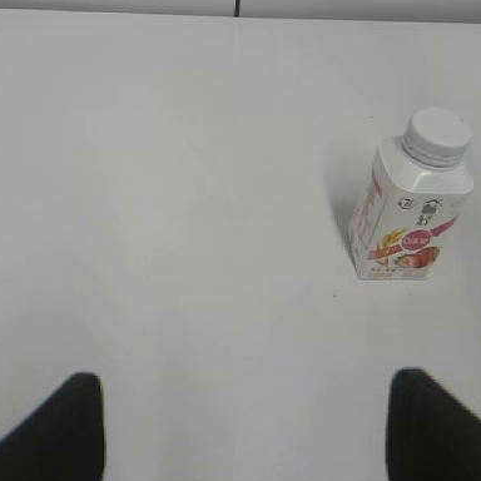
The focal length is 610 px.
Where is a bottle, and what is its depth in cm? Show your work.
Pixel: (411, 211)
Edge pixels: (383, 279), (447, 110)
Apparent size = √((447 − 383)² + (279 − 110)²) = 181 px
Physical size ≈ 11.7 cm
Distance = focal length × physical size ÷ apparent size = 610 × 11.7 ÷ 181 = 39.4 cm
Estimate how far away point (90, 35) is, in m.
0.593
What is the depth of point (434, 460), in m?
0.092
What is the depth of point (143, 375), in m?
0.357
